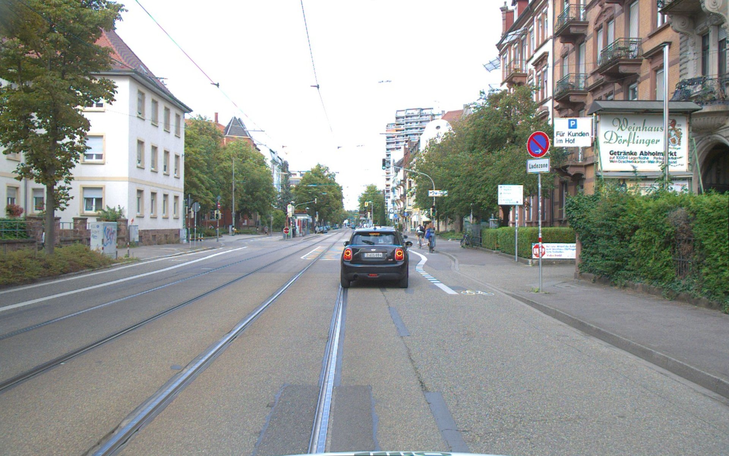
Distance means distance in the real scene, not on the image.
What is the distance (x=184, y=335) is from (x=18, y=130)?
14.3 meters

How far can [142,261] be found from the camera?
26.1m

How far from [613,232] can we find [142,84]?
3296 centimetres

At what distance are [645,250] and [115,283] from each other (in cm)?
1312

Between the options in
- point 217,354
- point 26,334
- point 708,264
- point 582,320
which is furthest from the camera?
point 708,264

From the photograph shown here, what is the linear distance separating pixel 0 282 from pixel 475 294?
11421 mm

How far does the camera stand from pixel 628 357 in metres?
7.73

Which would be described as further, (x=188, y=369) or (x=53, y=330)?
(x=53, y=330)

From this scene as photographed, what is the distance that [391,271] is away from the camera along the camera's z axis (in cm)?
1481

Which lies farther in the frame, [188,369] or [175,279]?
[175,279]

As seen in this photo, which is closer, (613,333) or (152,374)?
(152,374)

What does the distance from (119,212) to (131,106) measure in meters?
6.22

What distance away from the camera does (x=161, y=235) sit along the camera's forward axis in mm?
43424

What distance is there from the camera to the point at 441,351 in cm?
765

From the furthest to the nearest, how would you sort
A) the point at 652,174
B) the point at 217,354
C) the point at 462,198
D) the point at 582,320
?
the point at 462,198 → the point at 652,174 → the point at 582,320 → the point at 217,354

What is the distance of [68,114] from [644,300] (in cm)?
1702

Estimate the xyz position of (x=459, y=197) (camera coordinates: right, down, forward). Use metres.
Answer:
(5.07, -1.49, 35.08)

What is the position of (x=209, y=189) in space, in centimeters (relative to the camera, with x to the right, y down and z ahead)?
(-1975, -402, 7532)

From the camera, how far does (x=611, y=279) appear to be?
15.2 meters

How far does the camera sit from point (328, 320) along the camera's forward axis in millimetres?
10136

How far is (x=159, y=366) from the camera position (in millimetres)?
6602

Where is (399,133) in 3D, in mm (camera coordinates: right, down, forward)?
(2269, -6865, 48529)

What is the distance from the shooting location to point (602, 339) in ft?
29.7
